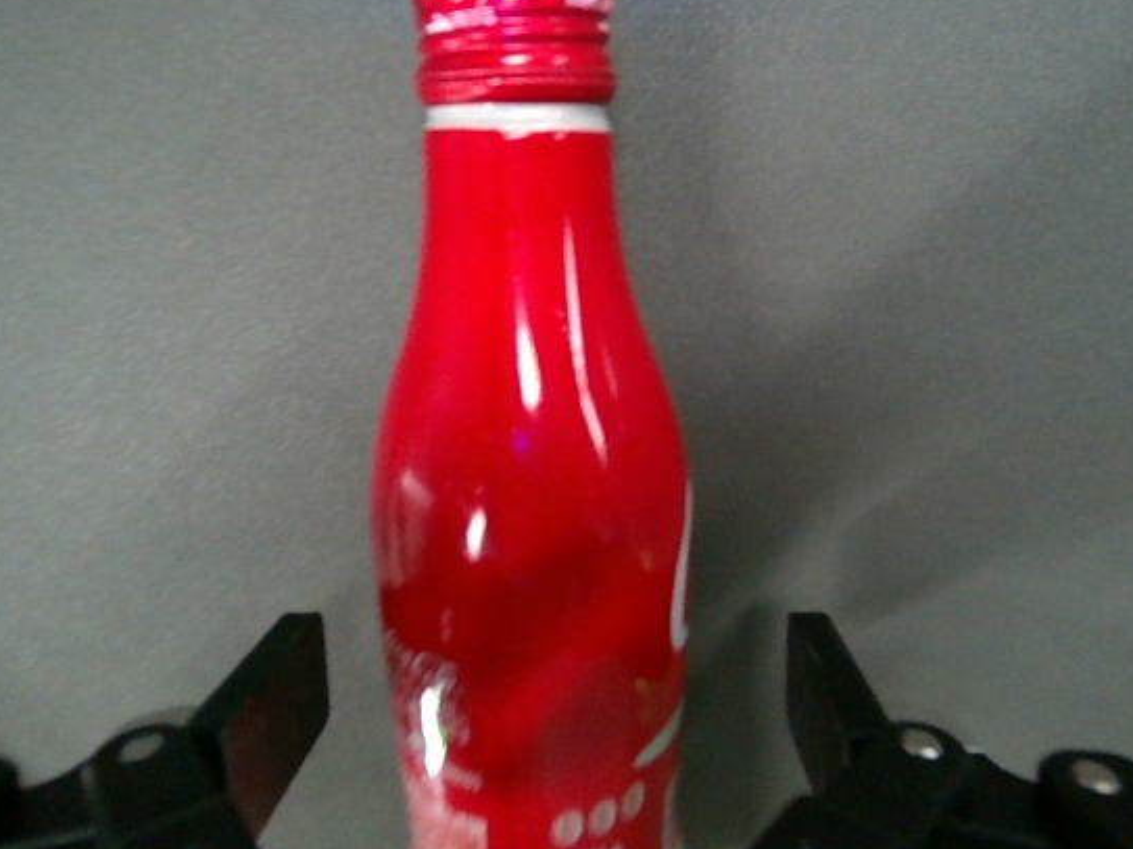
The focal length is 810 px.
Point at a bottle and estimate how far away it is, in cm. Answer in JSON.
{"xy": [531, 493], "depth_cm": 11.3}
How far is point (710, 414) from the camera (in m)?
0.149
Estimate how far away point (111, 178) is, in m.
0.143
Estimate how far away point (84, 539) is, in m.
0.161
